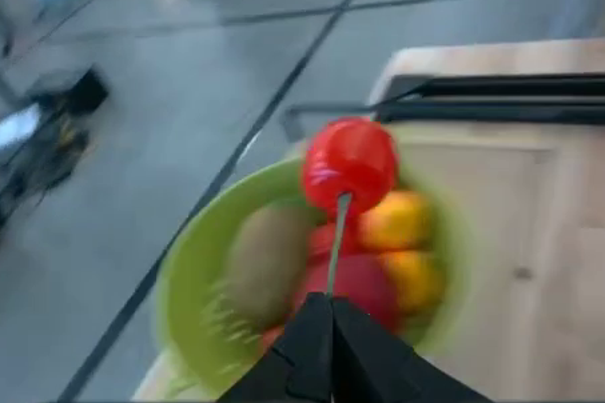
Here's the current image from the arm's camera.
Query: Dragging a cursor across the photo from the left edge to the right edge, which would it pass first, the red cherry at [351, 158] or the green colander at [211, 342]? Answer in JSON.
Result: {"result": "the green colander"}
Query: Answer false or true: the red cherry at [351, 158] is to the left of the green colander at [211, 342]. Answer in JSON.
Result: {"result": "false"}
